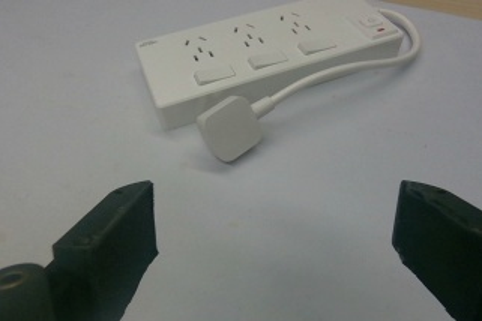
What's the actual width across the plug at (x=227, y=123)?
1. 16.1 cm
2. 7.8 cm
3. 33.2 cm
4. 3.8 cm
4. 3.8 cm
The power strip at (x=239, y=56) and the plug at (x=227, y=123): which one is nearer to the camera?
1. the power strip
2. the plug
2. the plug
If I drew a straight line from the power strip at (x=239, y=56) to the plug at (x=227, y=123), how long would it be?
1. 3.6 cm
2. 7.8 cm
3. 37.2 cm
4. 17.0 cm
2. 7.8 cm
